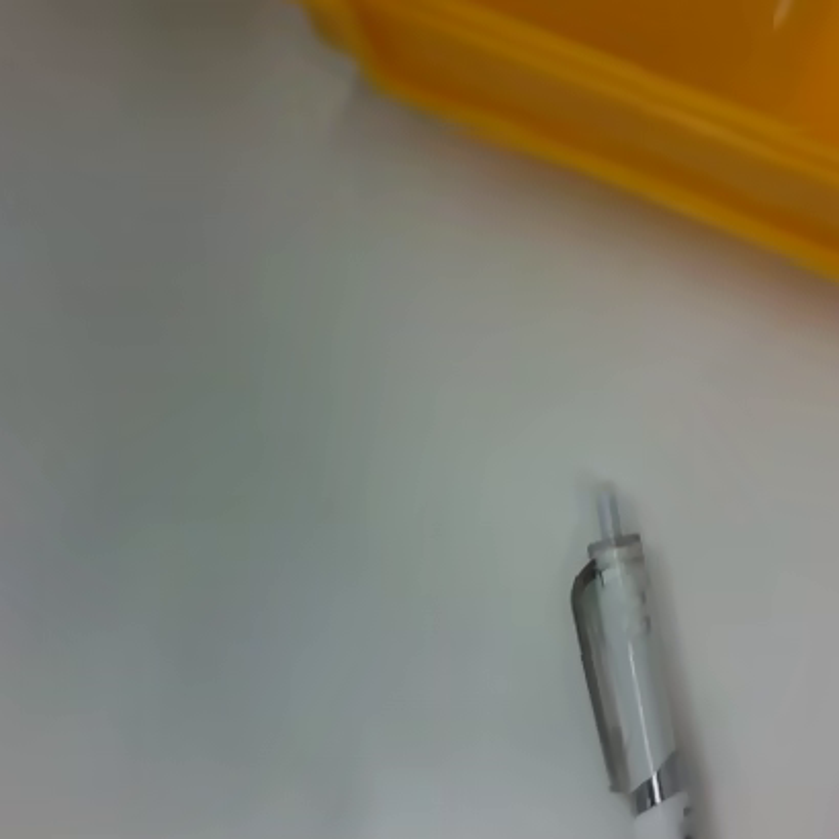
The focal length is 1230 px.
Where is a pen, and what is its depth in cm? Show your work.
Position in the image: (610, 592)
Endpoints: (602, 745), (672, 732)
Apparent size = sqrt((672 - 602)^2 + (745 - 732)^2) = 71 px
Physical size ≈ 1.4 cm
Distance = focal length * physical size / apparent size = 1230 * 1.4 / 71 = 24.3 cm
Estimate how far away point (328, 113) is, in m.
0.273
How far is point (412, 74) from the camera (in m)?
0.242
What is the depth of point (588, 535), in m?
0.255
